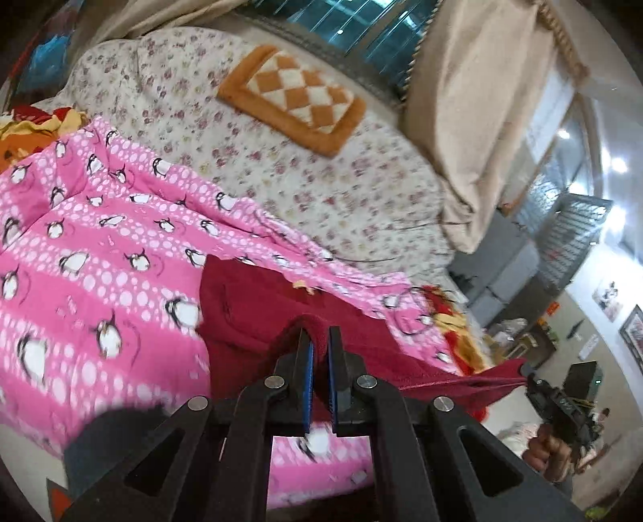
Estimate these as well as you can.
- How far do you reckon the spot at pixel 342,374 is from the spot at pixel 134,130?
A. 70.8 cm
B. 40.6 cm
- A
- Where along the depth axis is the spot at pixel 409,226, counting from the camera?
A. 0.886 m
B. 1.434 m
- A
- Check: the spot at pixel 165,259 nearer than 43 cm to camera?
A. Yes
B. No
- A
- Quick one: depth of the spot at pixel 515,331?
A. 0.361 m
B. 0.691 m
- B
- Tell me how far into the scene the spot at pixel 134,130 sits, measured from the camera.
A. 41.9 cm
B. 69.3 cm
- A
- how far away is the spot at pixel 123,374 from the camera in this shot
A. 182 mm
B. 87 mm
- A
